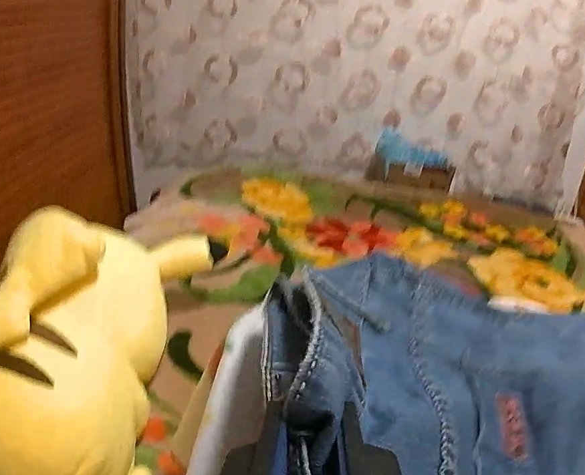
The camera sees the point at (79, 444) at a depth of 29.1 centimetres.
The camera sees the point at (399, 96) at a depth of 176.5 centimetres.
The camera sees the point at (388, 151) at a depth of 179.3 centimetres.
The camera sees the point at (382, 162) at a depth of 177.5 centimetres.
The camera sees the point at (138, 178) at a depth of 199.4 centimetres.
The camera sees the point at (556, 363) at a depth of 20.9 centimetres.
